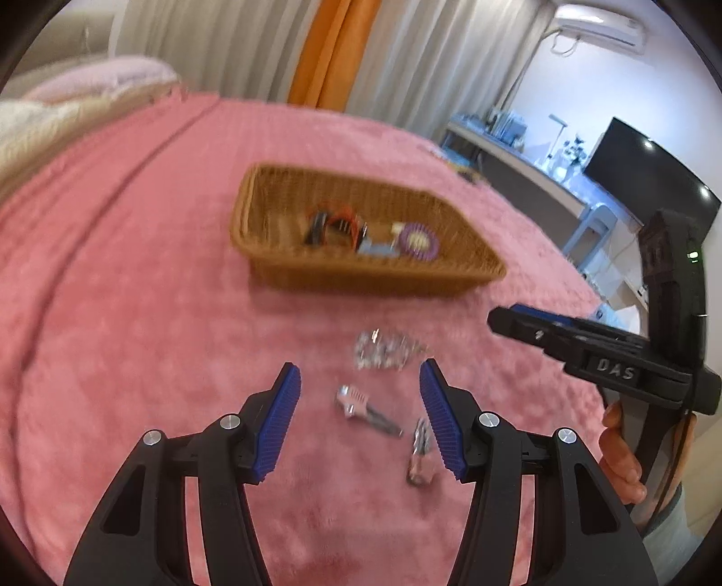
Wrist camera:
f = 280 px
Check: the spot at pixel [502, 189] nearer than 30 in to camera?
no
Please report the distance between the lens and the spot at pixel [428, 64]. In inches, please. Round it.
57 in
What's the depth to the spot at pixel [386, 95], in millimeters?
1621 mm
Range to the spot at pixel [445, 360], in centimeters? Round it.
24 cm
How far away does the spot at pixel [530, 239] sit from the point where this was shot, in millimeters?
638 mm
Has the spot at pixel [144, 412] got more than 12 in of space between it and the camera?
no
